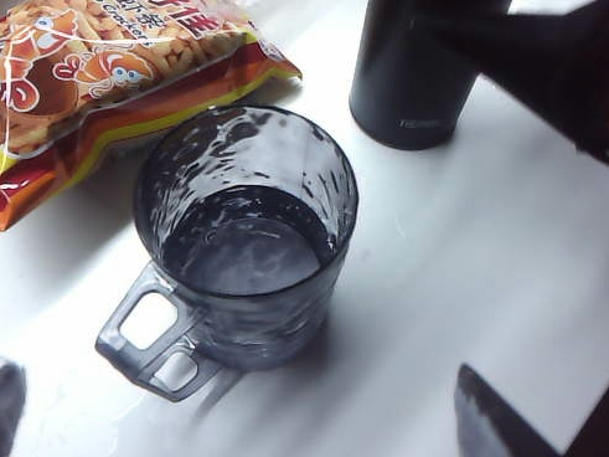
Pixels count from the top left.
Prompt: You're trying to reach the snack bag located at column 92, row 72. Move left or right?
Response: Left, as far as I can tell.

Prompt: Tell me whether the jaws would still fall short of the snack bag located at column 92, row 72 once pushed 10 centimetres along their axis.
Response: yes

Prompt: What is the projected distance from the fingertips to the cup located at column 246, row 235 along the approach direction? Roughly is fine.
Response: 16 centimetres.

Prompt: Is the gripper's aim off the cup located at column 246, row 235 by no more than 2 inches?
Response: no

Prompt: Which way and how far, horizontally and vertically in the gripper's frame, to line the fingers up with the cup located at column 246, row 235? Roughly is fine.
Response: Go 1 centimetre left and 8 centimetres down.

